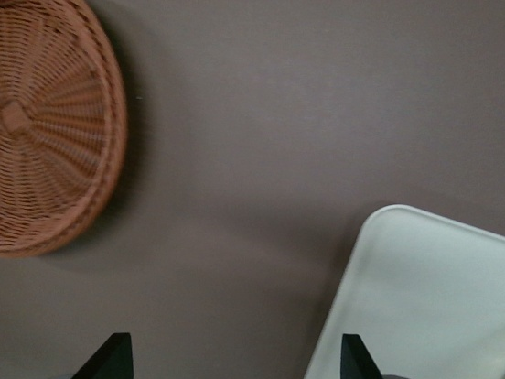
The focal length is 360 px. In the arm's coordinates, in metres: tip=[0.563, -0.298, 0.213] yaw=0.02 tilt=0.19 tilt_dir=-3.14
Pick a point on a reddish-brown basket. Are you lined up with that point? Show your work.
Reddish-brown basket: pixel (26, 127)
Going straight down, the gripper lands at: (291, 242)
Offset right in the picture ≈ -0.290 m
Offset up in the picture ≈ 0.123 m
Picture right, in the arm's axes = (cos(yaw), sin(yaw)) = (cos(0.02), sin(0.02)) = (1.000, 0.020)
Picture up, in the arm's axes = (-sin(yaw), cos(yaw)) = (-0.020, 1.000)
Move = offset right × picture right + offset up × picture up = -0.290 × (1.000, 0.020) + 0.123 × (-0.020, 1.000) = (-0.292, 0.117) m
New position = tip + move = (0.563, -0.298) + (-0.292, 0.117) = (0.271, -0.181) m
Distance to move = √((-0.292)² + 0.117²) = 0.315 m
Lined up (within 0.02 m)? 0.315 ≥ 0.02, so no
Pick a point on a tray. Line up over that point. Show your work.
Tray: pixel (428, 302)
Going straight down, the gripper lands at: (291, 242)
Offset right in the picture ≈ 0.137 m
Offset up in the picture ≈ -0.059 m
Picture right, in the arm's axes = (cos(yaw), sin(yaw)) = (cos(0.02), sin(0.02)) = (1.000, 0.020)
Picture up, in the arm's axes = (-sin(yaw), cos(yaw)) = (-0.020, 1.000)
Move = offset right × picture right + offset up × picture up = 0.137 × (1.000, 0.020) + (-0.059) × (-0.020, 1.000) = (0.138, -0.056) m
New position = tip + move = (0.563, -0.298) + (0.138, -0.056) = (0.701, -0.354) m
Distance to move = √(0.138² + (-0.056)²) = 0.149 m
Lined up before the move (within 0.02 m)? 0.149 ≥ 0.02, so no
